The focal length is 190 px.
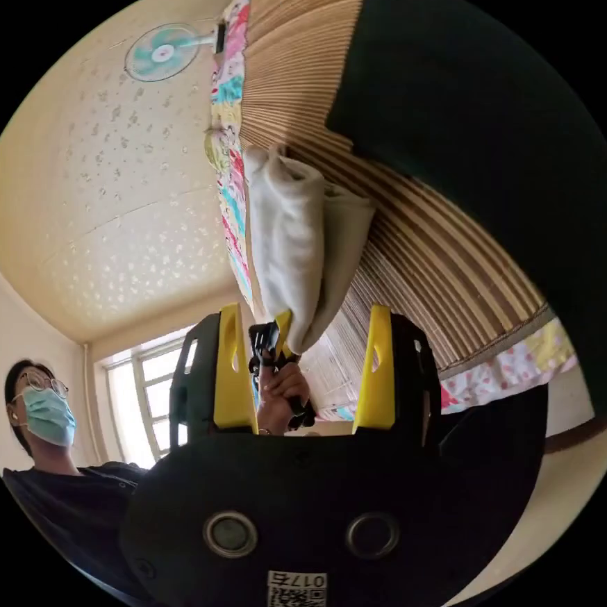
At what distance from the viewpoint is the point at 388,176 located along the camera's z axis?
0.17 meters

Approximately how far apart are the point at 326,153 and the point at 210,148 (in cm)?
107.5

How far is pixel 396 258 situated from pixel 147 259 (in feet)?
6.86

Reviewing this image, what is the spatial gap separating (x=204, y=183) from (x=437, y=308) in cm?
164.7

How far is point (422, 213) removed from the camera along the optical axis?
154 mm

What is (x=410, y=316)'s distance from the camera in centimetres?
21.1

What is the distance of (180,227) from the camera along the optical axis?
1.43 meters

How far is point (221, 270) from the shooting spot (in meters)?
2.07

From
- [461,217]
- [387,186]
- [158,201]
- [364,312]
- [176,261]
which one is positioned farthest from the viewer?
[176,261]

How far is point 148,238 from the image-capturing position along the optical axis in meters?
1.34

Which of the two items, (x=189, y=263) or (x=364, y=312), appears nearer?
(x=364, y=312)

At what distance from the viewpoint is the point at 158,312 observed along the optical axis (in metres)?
2.08

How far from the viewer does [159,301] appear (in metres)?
1.98

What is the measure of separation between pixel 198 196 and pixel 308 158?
1.44 meters

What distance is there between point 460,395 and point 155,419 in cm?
288.5

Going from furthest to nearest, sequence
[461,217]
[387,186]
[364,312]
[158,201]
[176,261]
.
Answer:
1. [176,261]
2. [158,201]
3. [364,312]
4. [387,186]
5. [461,217]

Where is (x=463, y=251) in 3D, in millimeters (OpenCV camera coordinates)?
(138, -45, 131)

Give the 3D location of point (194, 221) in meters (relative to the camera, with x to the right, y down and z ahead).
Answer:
(-0.938, -0.707, 1.450)

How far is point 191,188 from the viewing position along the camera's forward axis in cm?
119.7

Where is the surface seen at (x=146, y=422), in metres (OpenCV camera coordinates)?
(-1.972, 1.477, 1.675)

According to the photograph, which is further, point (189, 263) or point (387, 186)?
point (189, 263)

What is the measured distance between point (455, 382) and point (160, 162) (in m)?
1.74

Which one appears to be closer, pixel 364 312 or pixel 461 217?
pixel 461 217
